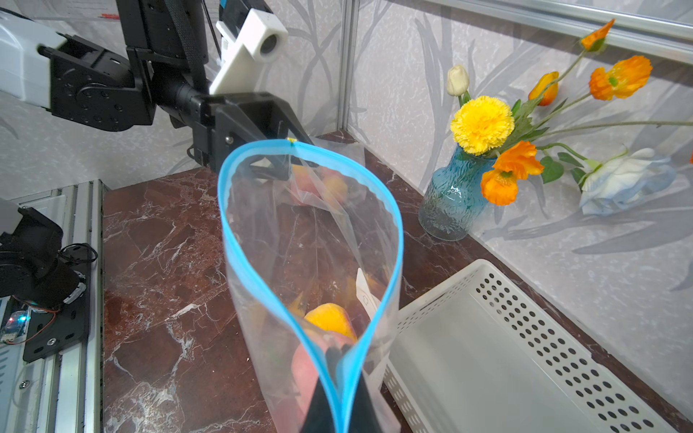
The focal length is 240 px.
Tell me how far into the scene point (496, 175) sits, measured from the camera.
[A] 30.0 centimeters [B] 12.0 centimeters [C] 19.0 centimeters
A
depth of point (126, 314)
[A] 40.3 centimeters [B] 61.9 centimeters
A
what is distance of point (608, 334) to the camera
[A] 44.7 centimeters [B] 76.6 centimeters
A
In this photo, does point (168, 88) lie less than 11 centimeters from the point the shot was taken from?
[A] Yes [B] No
B
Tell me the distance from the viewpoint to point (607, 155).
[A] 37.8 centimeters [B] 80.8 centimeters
A
